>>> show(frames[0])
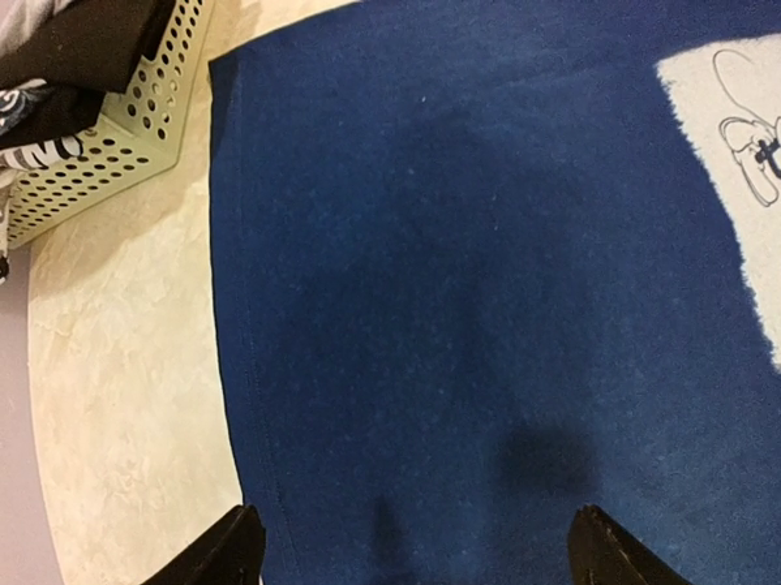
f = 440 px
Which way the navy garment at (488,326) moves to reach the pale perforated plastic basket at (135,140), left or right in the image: left.
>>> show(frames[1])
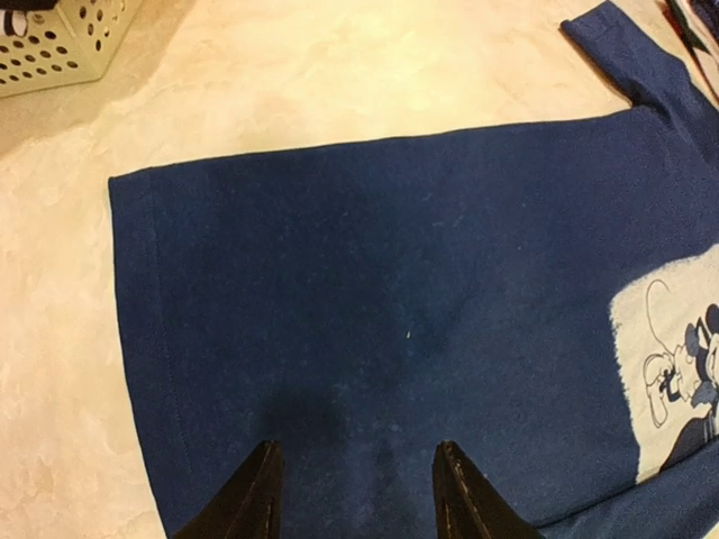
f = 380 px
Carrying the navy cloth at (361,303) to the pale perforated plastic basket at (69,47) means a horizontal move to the left in the frame.
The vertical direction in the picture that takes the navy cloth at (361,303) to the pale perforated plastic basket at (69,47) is up.
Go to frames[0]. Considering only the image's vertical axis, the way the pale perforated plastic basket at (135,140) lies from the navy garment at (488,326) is up.
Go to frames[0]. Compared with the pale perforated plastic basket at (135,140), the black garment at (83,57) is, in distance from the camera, closer.
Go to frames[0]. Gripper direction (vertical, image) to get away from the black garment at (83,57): down.
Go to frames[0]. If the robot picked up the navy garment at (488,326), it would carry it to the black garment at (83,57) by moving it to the left in the frame.
